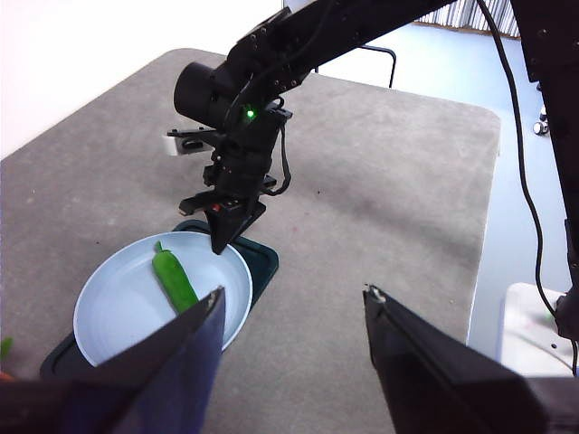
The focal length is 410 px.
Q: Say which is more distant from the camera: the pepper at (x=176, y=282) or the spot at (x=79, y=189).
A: the spot at (x=79, y=189)
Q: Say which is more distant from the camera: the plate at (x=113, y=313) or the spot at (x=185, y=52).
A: the spot at (x=185, y=52)
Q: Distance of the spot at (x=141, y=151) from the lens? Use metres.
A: 0.725 metres
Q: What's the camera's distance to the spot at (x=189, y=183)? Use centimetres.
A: 66.4 centimetres
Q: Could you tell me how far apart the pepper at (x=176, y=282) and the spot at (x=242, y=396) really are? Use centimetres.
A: 15.3 centimetres
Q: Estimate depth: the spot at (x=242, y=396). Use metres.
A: 0.427 metres
